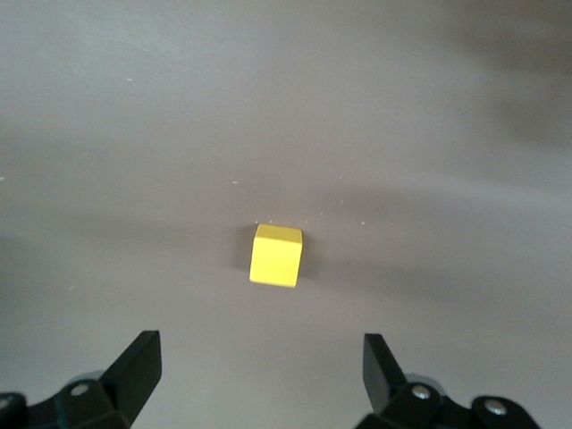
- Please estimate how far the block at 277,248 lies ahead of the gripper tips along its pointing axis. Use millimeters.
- Roughly 193 millimeters.
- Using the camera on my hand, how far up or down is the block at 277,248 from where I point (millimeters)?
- Up 5 millimeters.
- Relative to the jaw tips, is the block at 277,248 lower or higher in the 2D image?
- Higher.
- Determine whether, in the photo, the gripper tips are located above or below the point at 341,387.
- Above.
